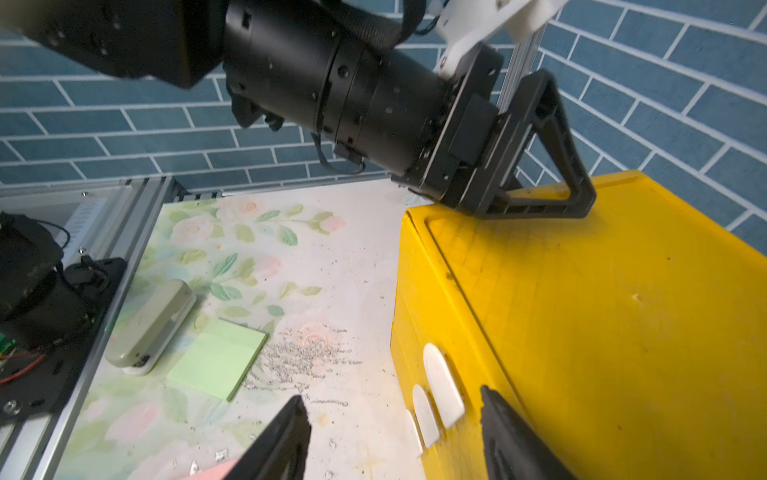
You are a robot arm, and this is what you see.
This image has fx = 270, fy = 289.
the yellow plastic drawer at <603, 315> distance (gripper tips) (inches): 4.8
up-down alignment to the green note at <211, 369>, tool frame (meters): 0.171 down
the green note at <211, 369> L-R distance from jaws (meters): 0.207 left
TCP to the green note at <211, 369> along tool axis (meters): 0.159
